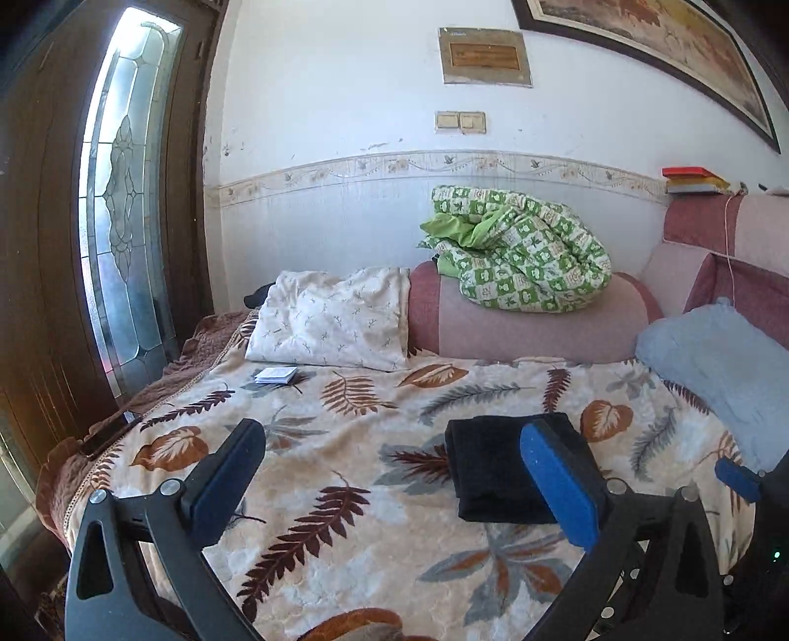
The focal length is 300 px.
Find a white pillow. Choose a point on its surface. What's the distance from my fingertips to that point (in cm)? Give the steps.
Where the fingertips would meet: at (392, 411), depth ~ 13.1 cm
White pillow: at (336, 321), depth ~ 68.3 cm
Forward = object depth - fingertip depth = 68.3 - 13.1 = 55.2 cm
Right of the fingertips ~ -13.0 cm
Down from the fingertips ~ -6.1 cm
Distance = sqrt(forward**2 + right**2 + down**2) = sqrt(55.2**2 + (-13.0)**2 + (-6.1)**2) = 57.0 cm
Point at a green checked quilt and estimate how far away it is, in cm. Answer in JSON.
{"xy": [518, 257], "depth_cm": 65.7}
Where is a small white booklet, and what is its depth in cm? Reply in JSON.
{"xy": [276, 375], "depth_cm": 60.0}
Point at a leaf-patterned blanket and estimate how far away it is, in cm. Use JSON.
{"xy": [345, 444], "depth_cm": 42.2}
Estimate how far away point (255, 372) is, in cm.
63.6
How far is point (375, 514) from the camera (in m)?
0.301
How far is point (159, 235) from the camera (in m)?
0.811
